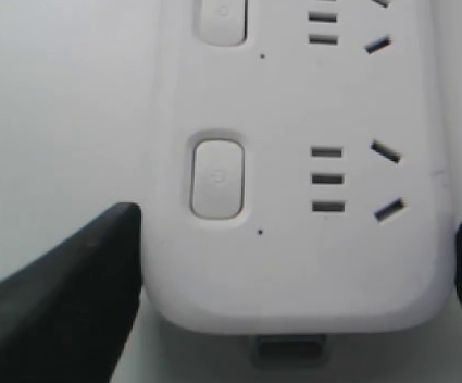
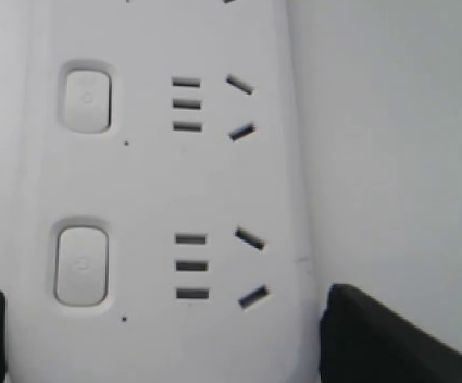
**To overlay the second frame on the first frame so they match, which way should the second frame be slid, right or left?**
right

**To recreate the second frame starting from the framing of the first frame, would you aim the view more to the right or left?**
right

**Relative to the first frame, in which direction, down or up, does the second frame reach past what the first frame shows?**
up

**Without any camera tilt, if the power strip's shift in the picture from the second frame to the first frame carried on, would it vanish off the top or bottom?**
top

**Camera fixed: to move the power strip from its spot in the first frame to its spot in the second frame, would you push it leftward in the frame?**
yes

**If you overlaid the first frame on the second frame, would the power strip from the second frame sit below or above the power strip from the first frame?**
below

